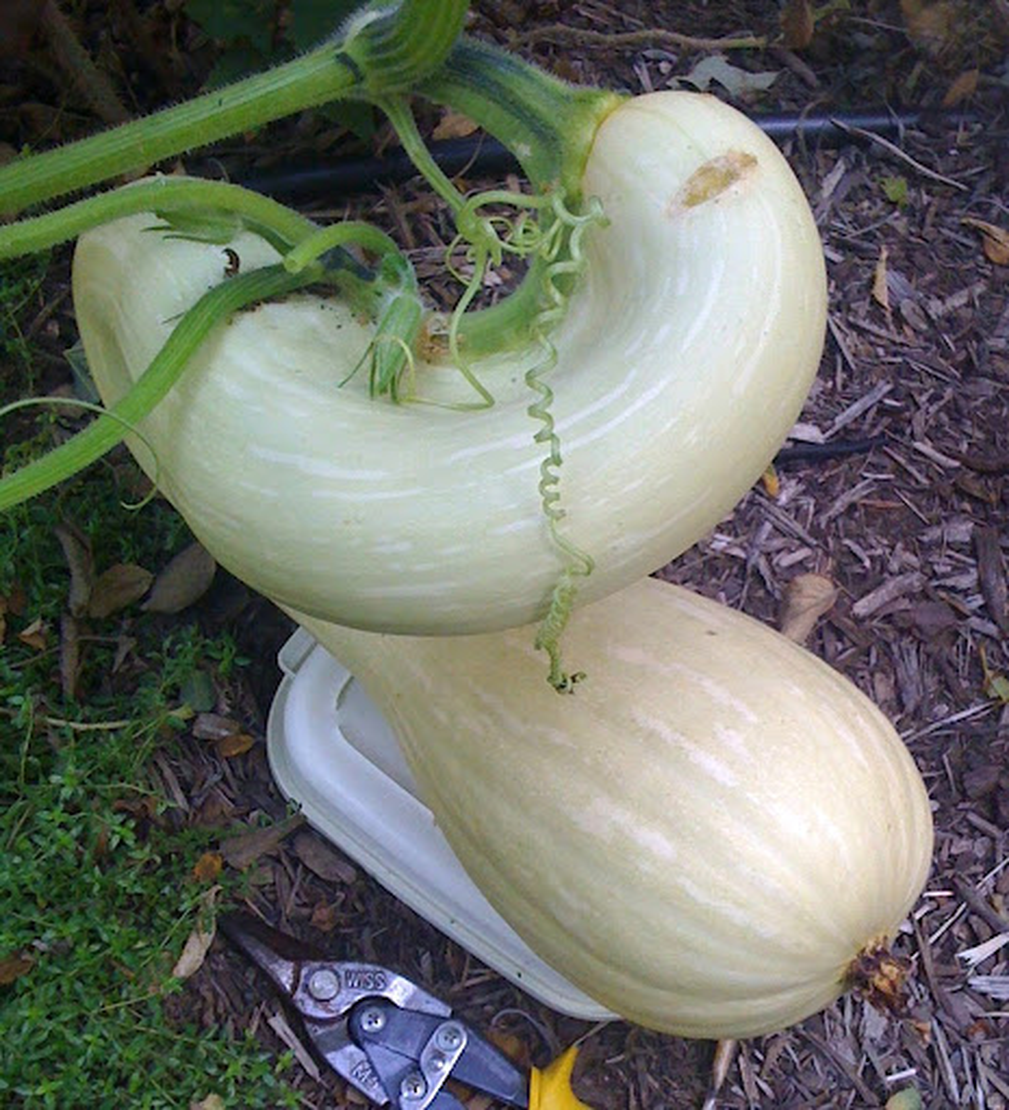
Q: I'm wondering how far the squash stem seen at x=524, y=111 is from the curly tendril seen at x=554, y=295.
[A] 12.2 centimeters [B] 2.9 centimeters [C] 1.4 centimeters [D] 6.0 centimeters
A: [D]
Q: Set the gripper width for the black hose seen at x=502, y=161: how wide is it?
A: 1.5 centimeters
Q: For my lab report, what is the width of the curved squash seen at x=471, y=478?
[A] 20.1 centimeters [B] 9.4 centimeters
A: [A]
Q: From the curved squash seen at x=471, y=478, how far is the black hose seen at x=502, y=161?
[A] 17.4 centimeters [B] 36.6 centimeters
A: [B]
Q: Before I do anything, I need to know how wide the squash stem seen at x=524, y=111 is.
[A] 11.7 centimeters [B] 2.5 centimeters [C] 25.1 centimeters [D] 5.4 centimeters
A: [B]
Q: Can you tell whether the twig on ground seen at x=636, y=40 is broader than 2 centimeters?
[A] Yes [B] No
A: [B]
